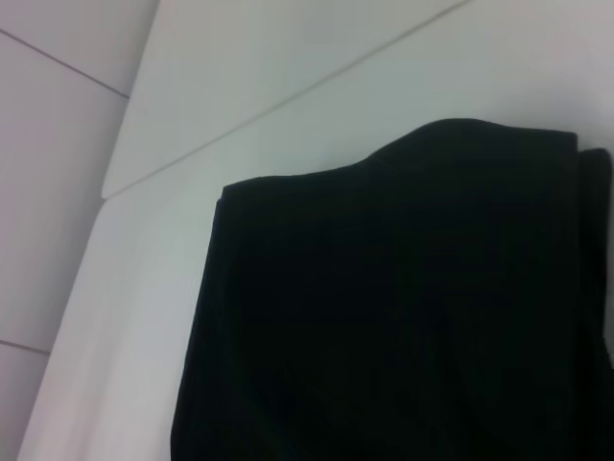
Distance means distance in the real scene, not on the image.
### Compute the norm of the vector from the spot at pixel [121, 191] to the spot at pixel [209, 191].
25.0 cm.

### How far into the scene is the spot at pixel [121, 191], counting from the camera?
74.4 cm.

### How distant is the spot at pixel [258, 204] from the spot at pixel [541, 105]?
16.3 cm.

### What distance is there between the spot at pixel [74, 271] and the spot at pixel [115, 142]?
20.1 cm.

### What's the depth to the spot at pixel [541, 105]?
28.7 cm.

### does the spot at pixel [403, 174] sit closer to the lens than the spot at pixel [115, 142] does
Yes.

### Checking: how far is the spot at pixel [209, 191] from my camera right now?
54.2 cm.

